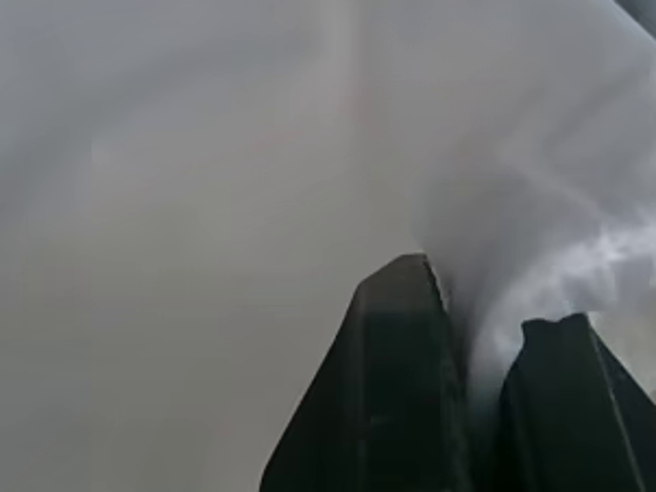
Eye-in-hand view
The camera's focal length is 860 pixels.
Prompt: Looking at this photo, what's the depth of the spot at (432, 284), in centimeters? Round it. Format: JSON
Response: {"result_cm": 7}

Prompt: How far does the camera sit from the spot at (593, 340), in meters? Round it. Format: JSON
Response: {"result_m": 0.07}

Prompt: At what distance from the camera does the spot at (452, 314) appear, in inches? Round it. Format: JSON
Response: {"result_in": 3}

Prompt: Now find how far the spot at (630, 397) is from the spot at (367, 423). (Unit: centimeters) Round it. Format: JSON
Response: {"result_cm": 2}

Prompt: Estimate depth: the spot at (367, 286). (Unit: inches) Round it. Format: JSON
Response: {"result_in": 3}

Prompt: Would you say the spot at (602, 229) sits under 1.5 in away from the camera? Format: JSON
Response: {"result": false}

